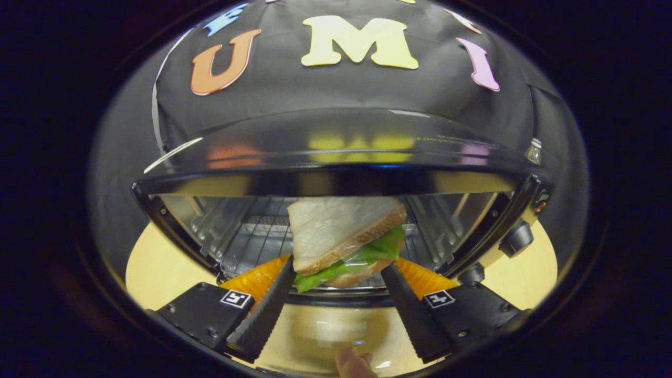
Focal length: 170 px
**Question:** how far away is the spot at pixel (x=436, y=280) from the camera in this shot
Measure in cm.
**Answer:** 9.0 centimetres

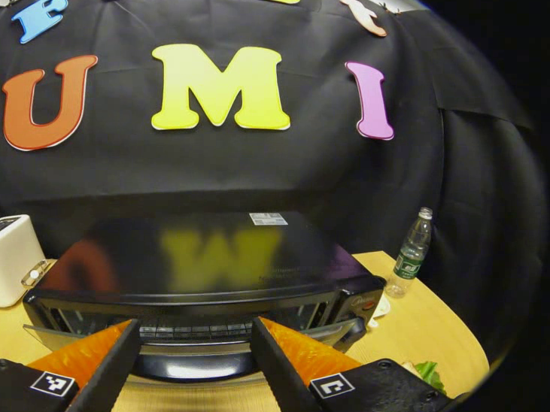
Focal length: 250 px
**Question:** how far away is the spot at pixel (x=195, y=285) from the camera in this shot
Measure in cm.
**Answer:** 15.7 centimetres

